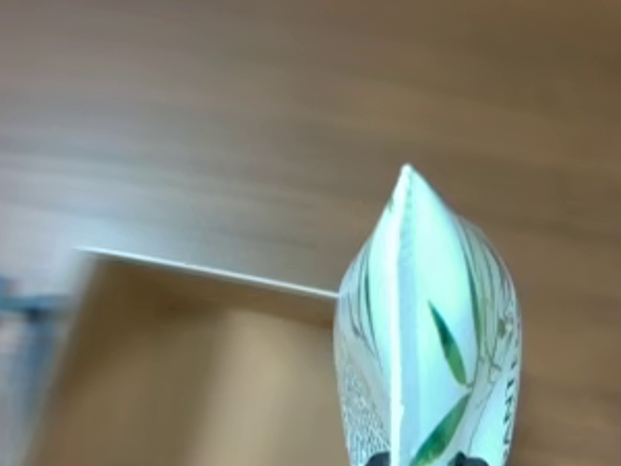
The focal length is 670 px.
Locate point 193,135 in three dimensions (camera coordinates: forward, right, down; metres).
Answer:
(0.529, -0.083, -0.073)

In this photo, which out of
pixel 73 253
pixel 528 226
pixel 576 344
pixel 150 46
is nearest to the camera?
pixel 576 344

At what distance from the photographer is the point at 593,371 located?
16.02 inches

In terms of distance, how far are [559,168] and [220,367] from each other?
270 millimetres

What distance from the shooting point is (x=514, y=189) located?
45.9 cm

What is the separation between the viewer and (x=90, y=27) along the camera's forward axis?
584 millimetres

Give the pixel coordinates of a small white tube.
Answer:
(425,334)

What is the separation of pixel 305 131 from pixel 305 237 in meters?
0.083

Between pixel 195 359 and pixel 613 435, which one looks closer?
pixel 613 435

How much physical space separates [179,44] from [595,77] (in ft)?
1.066

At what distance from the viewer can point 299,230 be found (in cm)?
48.5

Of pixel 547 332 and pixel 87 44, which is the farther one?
pixel 87 44

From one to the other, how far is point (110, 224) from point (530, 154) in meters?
0.307

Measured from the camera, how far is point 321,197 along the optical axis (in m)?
0.489

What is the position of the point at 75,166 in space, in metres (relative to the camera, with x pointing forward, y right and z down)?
(0.542, -0.169, -0.049)

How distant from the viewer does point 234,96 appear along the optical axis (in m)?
0.534

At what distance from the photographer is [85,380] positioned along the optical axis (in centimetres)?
40.9

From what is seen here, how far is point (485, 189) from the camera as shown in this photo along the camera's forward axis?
46.4 centimetres
